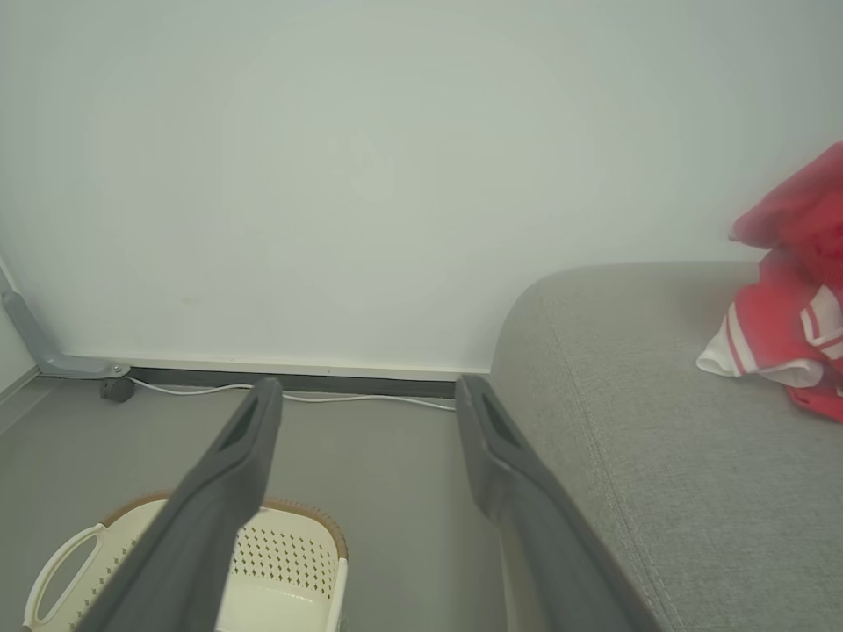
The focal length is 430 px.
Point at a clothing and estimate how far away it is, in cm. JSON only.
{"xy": [837, 290], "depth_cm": 27.0}
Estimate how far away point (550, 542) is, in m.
0.06
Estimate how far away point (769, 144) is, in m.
0.54
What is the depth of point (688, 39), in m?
0.50
